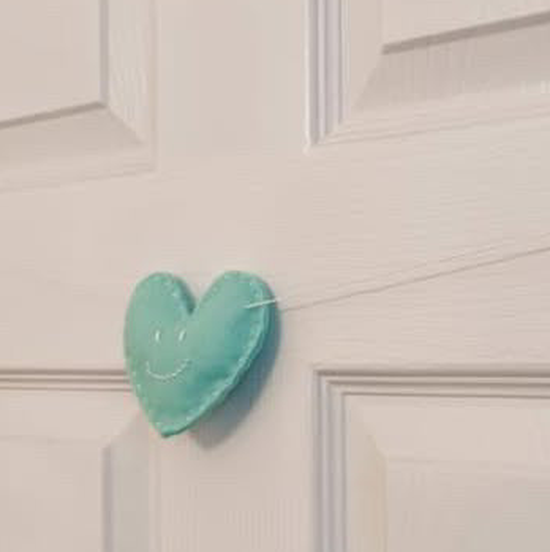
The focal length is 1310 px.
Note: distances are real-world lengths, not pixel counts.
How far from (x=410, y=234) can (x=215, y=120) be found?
0.14 metres

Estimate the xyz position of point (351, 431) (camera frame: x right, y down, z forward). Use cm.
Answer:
(4, 8, 66)

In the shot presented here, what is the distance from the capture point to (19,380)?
84cm

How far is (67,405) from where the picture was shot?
81 cm

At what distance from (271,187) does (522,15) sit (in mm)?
167

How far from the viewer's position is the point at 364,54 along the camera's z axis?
0.67m

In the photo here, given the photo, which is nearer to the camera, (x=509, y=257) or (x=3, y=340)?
(x=509, y=257)

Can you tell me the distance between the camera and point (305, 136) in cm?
68

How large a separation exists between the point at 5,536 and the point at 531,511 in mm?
386

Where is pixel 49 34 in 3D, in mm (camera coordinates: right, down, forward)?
(-139, -150, 821)

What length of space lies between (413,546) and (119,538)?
0.21 m

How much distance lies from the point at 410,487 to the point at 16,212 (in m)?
0.34

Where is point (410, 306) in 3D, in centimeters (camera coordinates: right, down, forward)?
(7, 1, 63)

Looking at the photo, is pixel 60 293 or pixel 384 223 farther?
pixel 60 293

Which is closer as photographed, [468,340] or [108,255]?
[468,340]

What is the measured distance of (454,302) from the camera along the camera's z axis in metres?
0.62

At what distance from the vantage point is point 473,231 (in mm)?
612

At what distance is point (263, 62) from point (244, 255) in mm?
103

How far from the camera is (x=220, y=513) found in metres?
0.71

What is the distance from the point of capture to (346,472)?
67cm

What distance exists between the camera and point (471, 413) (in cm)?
61
